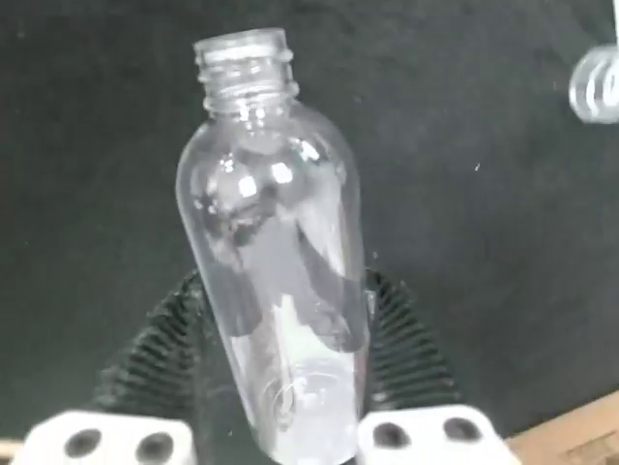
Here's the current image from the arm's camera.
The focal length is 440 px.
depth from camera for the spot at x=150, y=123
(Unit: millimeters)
I'd say 132 millimeters.
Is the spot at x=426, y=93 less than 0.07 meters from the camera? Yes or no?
no
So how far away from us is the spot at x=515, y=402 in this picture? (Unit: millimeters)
Looks like 172 millimeters.
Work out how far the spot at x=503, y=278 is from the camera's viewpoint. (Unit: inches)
Maybe 6.1 inches.
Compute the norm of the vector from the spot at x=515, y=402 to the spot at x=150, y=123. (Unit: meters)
0.167 meters
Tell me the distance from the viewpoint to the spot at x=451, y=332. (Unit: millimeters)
The depth is 160 millimeters.
